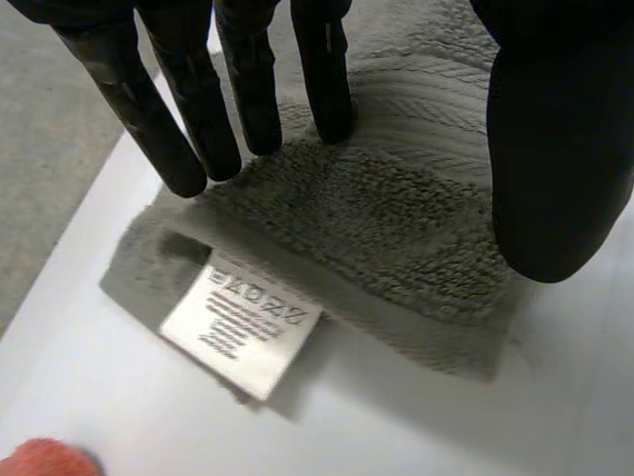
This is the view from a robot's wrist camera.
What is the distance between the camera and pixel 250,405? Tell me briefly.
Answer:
159 mm from the camera.
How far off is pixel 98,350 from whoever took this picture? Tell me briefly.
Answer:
Roughly 273 mm from the viewpoint.
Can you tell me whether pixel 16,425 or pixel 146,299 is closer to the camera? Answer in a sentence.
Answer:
Pixel 146,299 is closer.
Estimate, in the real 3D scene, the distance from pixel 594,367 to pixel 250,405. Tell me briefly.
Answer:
About 113 mm, straight-line.
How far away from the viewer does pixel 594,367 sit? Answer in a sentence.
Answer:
I'd estimate 94 mm.
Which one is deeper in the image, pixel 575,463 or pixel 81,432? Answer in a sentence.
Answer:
Pixel 81,432 is further.
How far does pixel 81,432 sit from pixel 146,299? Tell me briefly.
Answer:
About 79 mm, straight-line.
